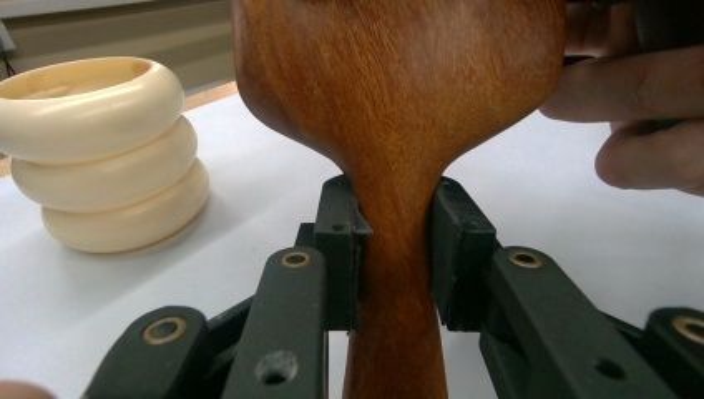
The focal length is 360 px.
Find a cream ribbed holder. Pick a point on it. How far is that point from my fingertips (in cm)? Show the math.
Where the fingertips would meet: pixel (384, 206), depth ≈ 11.2 cm
Cream ribbed holder: pixel (98, 140), depth ≈ 18.7 cm
Forward = object depth - fingertip depth = 18.7 - 11.2 = 7.5 cm
Right of the fingertips ≈ -14.2 cm
Down from the fingertips ≈ -3.3 cm
Total distance = √(forward² + right² + down²) = √(7.5² + (-14.2)² + (-3.3)²) = 16.4 cm
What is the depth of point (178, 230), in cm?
24.4
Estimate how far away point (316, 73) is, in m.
0.078
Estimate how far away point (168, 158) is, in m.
0.219
